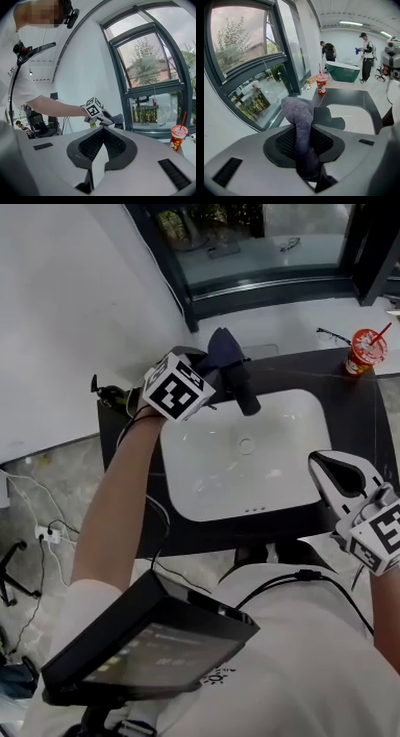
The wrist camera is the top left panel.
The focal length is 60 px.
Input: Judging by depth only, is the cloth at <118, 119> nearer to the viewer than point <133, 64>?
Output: Yep
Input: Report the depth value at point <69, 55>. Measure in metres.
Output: 1.077 metres
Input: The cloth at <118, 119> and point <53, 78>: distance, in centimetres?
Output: 365.6 centimetres
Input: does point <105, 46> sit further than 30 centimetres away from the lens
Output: Yep
